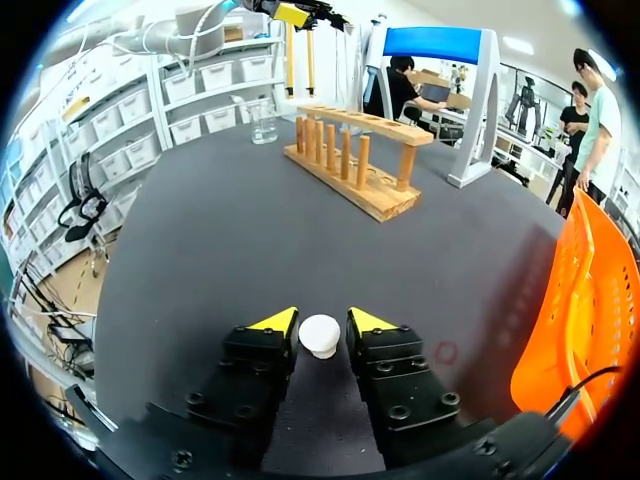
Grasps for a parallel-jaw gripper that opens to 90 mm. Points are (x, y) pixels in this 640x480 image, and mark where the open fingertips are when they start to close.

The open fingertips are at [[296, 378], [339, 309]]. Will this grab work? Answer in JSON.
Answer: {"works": true}

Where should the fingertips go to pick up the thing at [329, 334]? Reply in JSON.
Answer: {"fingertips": [[285, 348], [357, 338]]}

